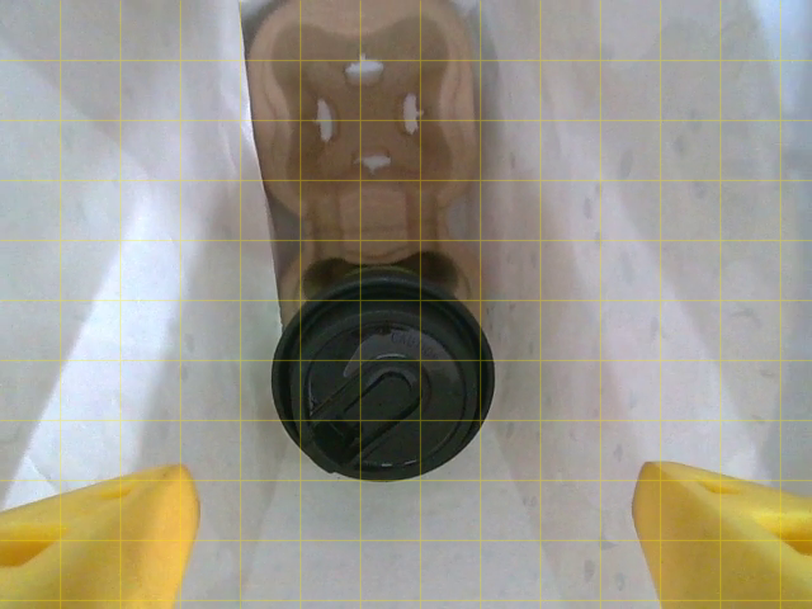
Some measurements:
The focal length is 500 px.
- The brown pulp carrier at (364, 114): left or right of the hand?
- For the brown pulp carrier at (364, 114), it's left.
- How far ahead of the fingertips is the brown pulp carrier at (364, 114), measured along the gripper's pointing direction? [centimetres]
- It's 22.3 cm.
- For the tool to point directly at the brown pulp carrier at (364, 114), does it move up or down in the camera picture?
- Up, in the image.
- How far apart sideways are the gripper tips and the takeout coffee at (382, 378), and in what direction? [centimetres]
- My estimate is 1.1 cm to the left.
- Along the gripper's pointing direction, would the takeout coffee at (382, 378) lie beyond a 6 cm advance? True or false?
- True
